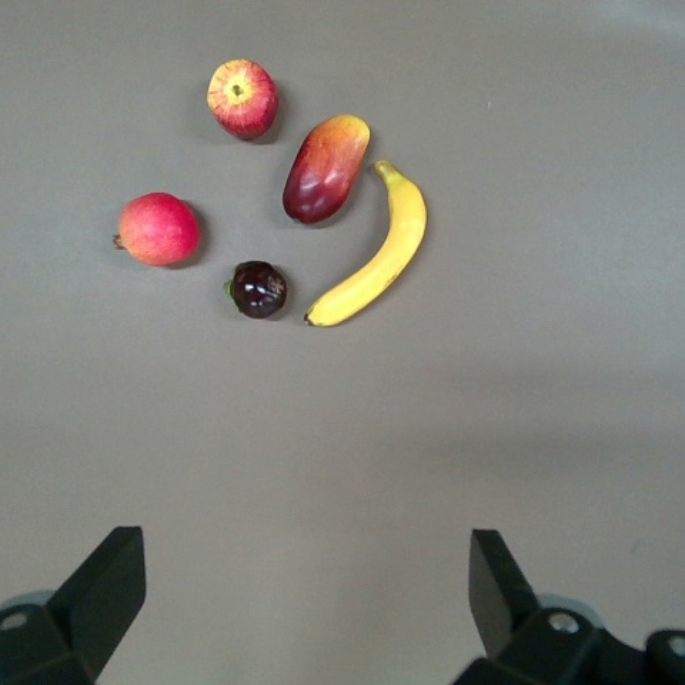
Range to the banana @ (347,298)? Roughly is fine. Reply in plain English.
In this image, the depth of the banana @ (347,298) is roughly 58 centimetres.
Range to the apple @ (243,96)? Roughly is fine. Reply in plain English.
In this image, the depth of the apple @ (243,96) is roughly 54 centimetres.
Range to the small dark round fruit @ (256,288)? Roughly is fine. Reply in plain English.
In this image, the depth of the small dark round fruit @ (256,288) is roughly 57 centimetres.
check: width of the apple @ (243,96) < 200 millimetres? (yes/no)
yes
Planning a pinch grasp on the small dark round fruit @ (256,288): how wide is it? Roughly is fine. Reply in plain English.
The physical width of the small dark round fruit @ (256,288) comes out to 6 centimetres.
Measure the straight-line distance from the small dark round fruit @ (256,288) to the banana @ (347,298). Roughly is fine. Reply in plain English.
From the small dark round fruit @ (256,288) to the banana @ (347,298) it is 10 centimetres.
